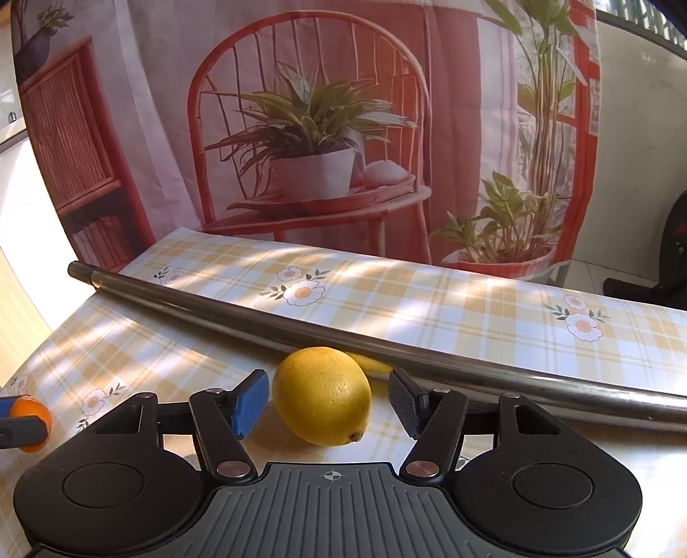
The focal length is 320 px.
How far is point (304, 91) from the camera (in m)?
0.431
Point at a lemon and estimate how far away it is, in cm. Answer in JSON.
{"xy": [322, 394], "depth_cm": 16.4}
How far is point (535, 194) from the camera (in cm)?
59.1
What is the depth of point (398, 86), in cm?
44.0
